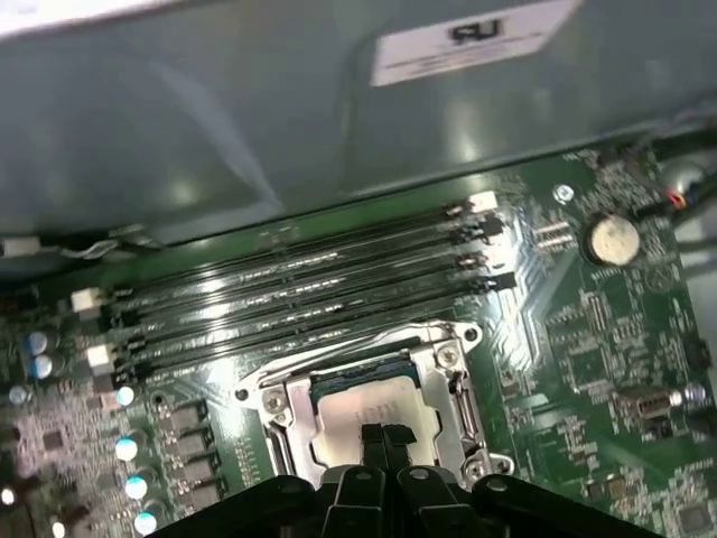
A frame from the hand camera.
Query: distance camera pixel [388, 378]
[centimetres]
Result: 17
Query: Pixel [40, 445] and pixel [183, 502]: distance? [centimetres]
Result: 6
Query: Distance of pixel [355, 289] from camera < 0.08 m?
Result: No.
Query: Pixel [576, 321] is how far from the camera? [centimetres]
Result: 18
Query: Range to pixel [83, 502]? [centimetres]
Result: 17
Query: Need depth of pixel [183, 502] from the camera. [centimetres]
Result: 17
